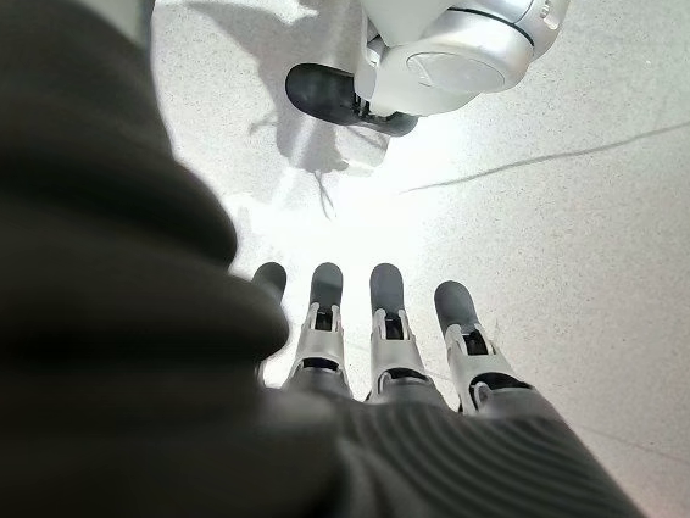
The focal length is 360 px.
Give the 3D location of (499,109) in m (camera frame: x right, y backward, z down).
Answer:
(0.206, -0.509, -0.201)

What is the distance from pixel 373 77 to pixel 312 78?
0.651 feet

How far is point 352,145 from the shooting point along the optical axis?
507 mm

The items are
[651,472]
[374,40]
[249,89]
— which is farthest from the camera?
[651,472]

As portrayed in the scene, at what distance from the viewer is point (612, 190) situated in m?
0.534

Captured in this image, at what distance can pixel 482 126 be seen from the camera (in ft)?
1.679

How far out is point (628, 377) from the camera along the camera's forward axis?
0.584 meters

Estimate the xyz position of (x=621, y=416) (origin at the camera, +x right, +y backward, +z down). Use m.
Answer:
(0.434, -0.595, 0.249)

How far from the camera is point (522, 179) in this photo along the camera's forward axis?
526 mm

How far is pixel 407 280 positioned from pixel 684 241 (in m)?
0.398

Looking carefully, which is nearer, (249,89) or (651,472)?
(249,89)

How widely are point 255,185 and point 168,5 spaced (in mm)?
250

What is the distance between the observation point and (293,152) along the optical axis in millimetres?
503

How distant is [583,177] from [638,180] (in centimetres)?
7.8

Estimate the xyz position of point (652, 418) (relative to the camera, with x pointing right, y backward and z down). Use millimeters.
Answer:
(487, -599, 254)

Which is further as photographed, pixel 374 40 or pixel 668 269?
pixel 668 269

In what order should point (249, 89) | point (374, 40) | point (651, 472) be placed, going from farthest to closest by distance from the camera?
point (651, 472), point (249, 89), point (374, 40)

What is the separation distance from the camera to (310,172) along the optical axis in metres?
0.509

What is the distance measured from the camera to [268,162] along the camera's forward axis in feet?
1.650

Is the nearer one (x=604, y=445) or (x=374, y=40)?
(x=374, y=40)

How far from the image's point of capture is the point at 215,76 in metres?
0.479

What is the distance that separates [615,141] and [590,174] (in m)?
0.052

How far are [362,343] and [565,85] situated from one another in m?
0.447
